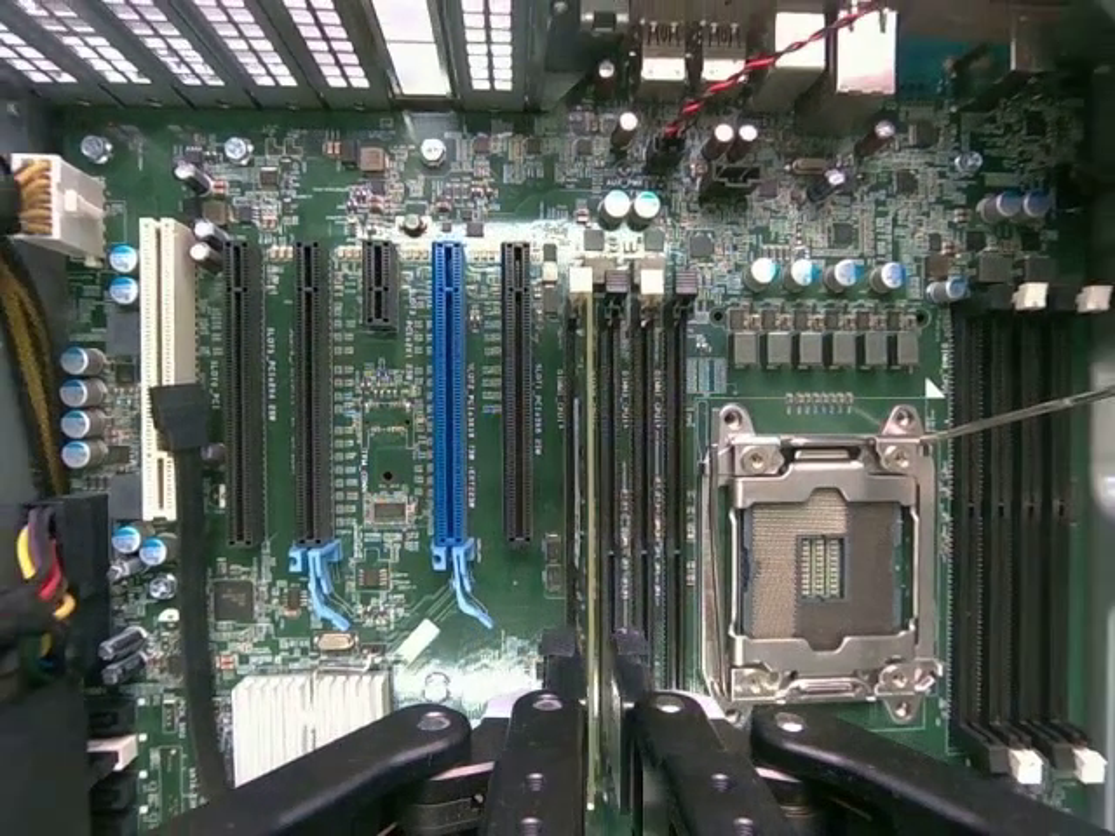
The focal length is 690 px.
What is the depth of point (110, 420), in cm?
20.5
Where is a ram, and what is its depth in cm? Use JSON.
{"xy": [591, 490], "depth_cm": 21.2}
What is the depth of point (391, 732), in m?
0.10
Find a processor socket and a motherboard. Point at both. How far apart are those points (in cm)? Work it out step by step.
Processor socket: pixel (819, 559), depth: about 21.7 cm
Motherboard: pixel (401, 192), depth: about 21.0 cm
Difference in the image plane: about 17.4 cm
Depth difference = 21.7 - 21.0 = 0.7 cm
Distance = sqrt(difference in the image plane^2 + depth difference^2) = sqrt(17.4^2 + 0.7^2) = 17.4 cm
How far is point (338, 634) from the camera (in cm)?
21.0
